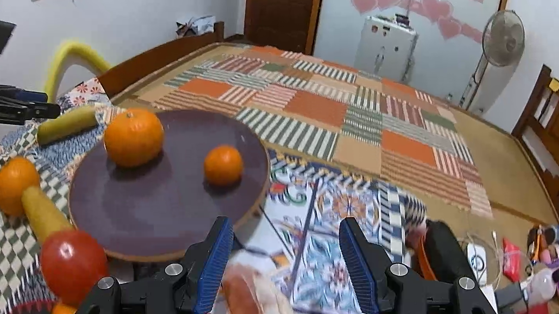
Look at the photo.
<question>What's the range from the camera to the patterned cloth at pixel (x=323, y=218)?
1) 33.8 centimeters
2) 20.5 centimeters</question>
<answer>2) 20.5 centimeters</answer>
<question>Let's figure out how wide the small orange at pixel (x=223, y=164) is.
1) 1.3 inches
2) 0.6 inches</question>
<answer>1) 1.3 inches</answer>
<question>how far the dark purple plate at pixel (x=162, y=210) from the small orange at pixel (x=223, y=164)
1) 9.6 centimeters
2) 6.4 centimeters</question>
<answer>2) 6.4 centimeters</answer>
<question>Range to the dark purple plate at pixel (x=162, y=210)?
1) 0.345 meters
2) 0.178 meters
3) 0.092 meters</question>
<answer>2) 0.178 meters</answer>
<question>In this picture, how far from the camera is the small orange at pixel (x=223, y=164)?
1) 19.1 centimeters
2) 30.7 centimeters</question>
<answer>1) 19.1 centimeters</answer>
